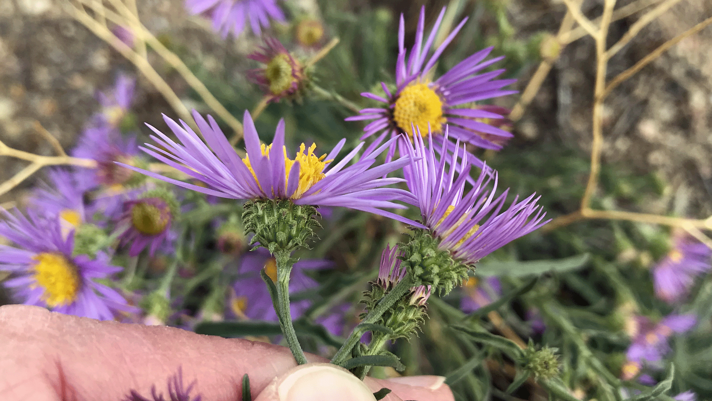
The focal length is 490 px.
The estimated distance from the flower stem at [284, 303] to the narrow green leaf at [531, 266] is 63 millimeters.
The surface at [161, 222] is at a depth of 105 millimeters.
The flower stem at [284, 303] has a depth from the camera of 63 millimeters.
Looking through the camera, the narrow green leaf at [531, 266] is about 105 millimeters away.
